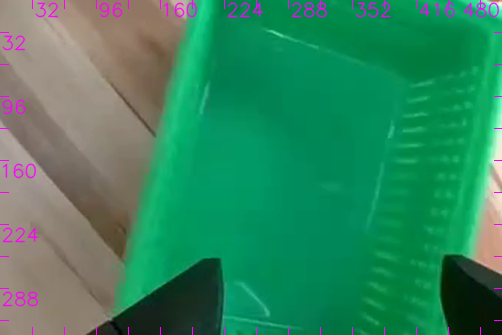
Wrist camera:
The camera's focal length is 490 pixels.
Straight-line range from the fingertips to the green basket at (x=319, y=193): 0.12 m.
